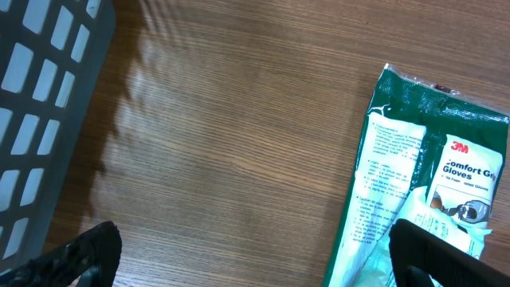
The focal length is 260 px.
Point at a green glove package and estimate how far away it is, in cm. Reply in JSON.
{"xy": [433, 147], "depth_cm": 23.1}
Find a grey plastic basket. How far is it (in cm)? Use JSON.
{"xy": [56, 31], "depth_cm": 16.5}
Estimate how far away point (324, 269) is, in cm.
23.4
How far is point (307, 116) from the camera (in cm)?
24.5
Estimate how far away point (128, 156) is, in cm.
23.8
